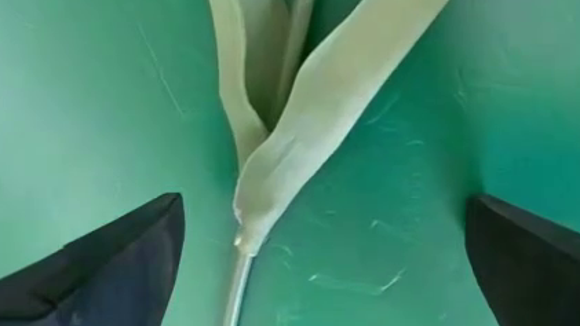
### Estimate the camera's range to the stem seen at (230, 319).
12.8 centimeters

### Camera distance of the point at (350, 321)?
12.2 centimeters

### Please estimate how far the stem seen at (230, 319) lies from the point at (172, 123).
5.8 centimeters

### If I'm looking through this camera, how far away is the point at (554, 219)?
10.0 centimeters

### Depth reading at the point at (492, 308)?
10.2 centimeters

### Checking: how far is the point at (10, 127) from my camera right now?
11.9 centimeters

